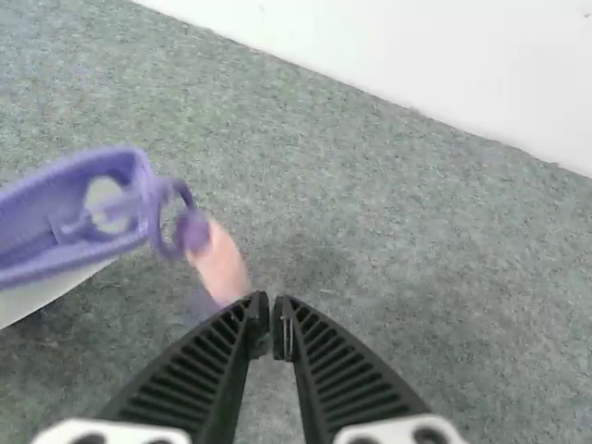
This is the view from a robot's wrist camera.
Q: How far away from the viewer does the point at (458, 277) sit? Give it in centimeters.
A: 33.1 cm
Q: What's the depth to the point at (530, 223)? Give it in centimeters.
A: 36.5 cm
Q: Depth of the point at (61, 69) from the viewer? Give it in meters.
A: 0.357 m
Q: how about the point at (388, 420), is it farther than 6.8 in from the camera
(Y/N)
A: N
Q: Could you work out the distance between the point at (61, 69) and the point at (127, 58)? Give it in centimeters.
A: 5.4 cm
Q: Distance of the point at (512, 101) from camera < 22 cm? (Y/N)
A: N
